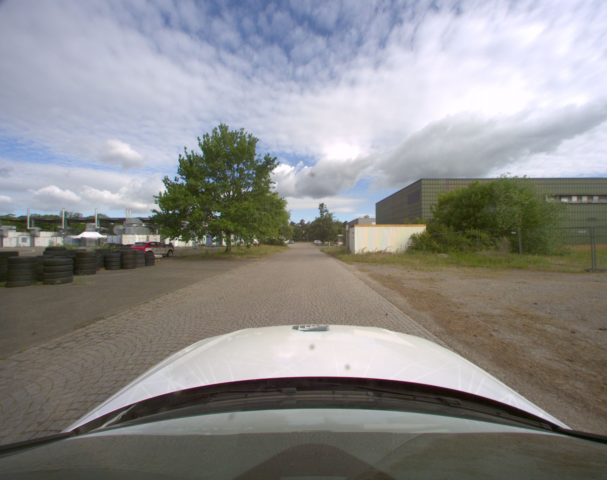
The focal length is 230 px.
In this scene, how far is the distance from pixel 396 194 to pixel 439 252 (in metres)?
27.6

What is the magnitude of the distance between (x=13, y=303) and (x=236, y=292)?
5.15 meters

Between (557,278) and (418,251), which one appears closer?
(557,278)

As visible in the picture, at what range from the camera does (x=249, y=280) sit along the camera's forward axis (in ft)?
29.7

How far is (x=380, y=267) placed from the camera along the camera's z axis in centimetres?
1226

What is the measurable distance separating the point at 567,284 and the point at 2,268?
1902 centimetres

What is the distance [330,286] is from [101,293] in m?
6.78

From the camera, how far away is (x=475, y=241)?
18.4 m

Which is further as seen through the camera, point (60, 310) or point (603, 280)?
point (603, 280)

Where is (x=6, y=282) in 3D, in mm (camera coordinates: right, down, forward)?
(-9827, 1411, 7399)

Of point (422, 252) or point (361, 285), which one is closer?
point (361, 285)

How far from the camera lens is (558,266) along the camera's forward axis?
10722 millimetres

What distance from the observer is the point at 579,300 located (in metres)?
5.52

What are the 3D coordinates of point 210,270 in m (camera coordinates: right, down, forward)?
(-5.04, 1.65, 11.79)

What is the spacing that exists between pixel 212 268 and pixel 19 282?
673cm

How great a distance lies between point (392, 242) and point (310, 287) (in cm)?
1382

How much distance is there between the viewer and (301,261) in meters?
17.0

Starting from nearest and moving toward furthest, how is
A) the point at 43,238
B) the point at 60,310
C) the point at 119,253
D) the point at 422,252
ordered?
the point at 60,310
the point at 119,253
the point at 422,252
the point at 43,238

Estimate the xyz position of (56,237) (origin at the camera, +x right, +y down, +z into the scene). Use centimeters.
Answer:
(-6107, -34, 5516)

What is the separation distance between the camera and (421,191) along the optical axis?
33771 mm

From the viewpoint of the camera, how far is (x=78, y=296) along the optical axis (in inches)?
243

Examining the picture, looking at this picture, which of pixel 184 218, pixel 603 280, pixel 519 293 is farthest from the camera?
pixel 184 218

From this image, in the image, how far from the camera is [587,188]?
33345 mm
